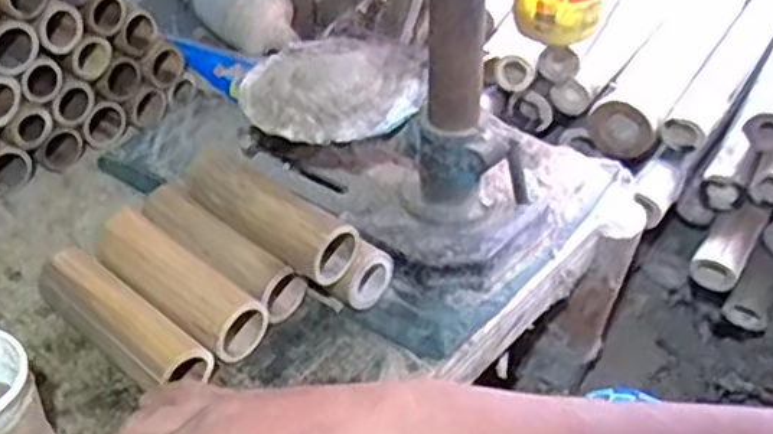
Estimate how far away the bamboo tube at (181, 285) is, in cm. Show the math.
Opposite edges: (105, 222), (257, 347)
Actual span ≈ 17.5 cm
Span in pixels = √((257 − 105)² + (347 − 222)²) = 197 px
Focal length ≈ 840 px
Distance = focal length × actual span ÷ span in pixels = 840 × 17.5 ÷ 197 = 74.6 cm
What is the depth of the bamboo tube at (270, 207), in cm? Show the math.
Opposite edges: (189, 165), (349, 266)
Actual span ≈ 16.6 cm
Span in pixels = √((349 − 189)² + (266 − 165)²) = 189 px
Distance = focal length × actual span ÷ span in pixels = 840 × 16.6 ÷ 189 = 73.8 cm
